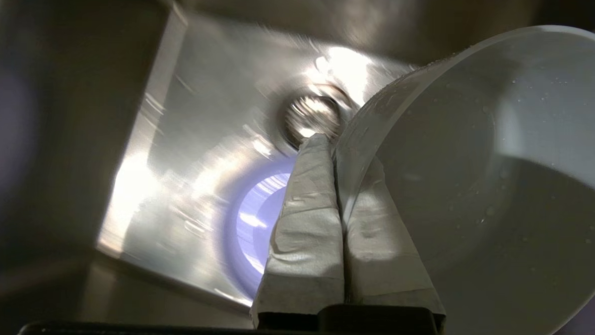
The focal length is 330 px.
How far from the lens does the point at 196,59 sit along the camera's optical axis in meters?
0.466

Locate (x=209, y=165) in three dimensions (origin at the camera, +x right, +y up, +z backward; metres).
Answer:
(-0.123, 0.003, -0.458)

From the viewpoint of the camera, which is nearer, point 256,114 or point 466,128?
point 466,128

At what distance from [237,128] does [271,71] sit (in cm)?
9.2

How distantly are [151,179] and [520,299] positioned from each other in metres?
0.446

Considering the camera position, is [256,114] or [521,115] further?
[256,114]

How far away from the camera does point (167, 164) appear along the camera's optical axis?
0.465 metres

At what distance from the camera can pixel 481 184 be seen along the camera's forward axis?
18.3cm

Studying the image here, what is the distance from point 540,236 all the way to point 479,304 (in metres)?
0.048

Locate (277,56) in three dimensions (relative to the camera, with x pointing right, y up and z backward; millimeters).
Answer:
(-28, 153, -450)

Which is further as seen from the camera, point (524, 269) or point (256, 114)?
point (256, 114)

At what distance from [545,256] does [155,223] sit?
44.8 centimetres

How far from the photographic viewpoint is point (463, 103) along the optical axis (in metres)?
0.163

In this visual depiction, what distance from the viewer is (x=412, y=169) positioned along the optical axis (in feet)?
0.579

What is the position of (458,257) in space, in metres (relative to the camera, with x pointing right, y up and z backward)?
(0.094, -0.052, -0.186)

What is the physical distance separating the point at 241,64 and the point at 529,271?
15.96 inches

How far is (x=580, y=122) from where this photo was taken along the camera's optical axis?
0.147m

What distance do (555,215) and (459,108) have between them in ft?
0.243

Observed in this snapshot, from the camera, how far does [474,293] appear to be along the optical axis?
173 mm

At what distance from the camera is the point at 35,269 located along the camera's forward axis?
362 millimetres

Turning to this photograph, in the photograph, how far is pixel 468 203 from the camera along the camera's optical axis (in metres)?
0.186
